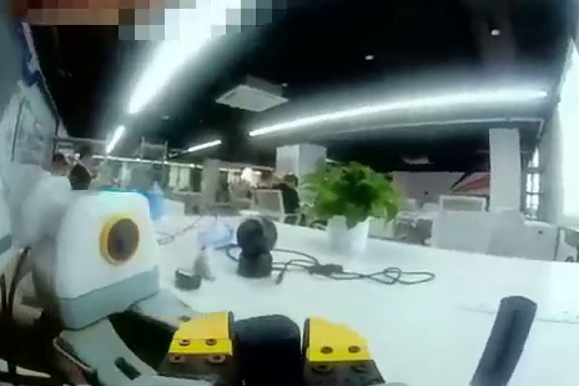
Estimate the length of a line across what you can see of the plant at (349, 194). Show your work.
Physical span ~ 28.2 cm
Edge pixels: (314, 198), (395, 191)
Span in the image = sqrt((395 - 314)**2 + (198 - 191)**2) = 81 px
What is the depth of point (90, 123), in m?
4.27
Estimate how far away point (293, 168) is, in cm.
496.0
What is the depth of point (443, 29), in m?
2.00
